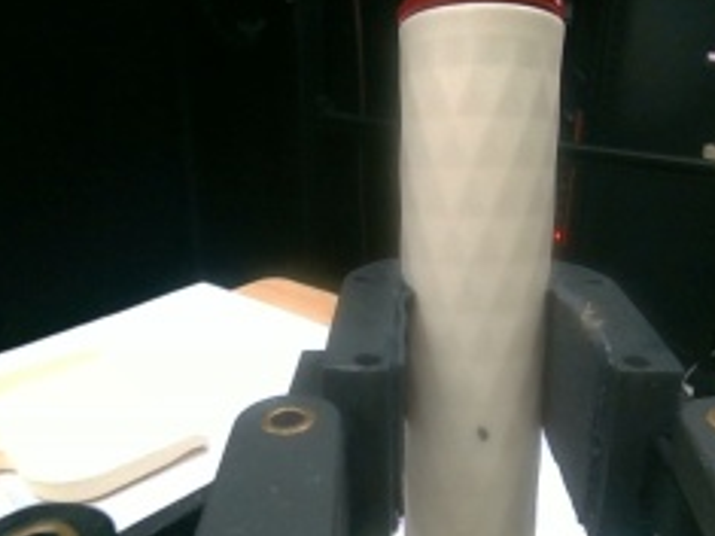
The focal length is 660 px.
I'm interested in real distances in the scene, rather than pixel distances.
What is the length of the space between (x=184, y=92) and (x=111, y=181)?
0.25 meters

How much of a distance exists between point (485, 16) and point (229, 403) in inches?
17.74

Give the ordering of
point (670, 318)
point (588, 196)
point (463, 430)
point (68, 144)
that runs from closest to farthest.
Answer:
point (463, 430), point (68, 144), point (670, 318), point (588, 196)

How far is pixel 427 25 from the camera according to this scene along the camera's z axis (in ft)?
0.30

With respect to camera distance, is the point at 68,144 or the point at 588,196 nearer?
the point at 68,144

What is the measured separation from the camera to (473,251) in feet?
0.30

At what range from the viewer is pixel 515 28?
0.293 feet

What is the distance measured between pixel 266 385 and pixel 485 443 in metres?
0.45

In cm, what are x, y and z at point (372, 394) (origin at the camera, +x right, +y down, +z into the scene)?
(0.2, 1.5, 7.7)

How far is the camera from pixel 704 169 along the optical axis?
946 mm

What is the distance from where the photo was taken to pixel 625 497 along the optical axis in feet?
0.25

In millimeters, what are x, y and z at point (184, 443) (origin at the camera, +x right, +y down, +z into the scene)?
(-111, 114, 435)

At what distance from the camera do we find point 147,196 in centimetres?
136.7

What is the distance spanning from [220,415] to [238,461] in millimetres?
441

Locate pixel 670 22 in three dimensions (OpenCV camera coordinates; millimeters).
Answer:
(982, -767, 2014)

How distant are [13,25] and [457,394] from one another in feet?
4.05

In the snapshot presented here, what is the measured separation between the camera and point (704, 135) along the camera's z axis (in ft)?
6.45

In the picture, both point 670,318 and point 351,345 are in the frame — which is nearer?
point 351,345

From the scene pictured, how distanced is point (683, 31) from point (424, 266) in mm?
2260

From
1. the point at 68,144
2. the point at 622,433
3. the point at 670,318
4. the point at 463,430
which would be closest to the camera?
the point at 622,433

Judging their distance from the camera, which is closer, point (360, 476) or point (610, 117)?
point (360, 476)

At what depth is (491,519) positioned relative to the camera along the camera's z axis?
0.10 meters

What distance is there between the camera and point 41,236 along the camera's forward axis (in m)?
1.21
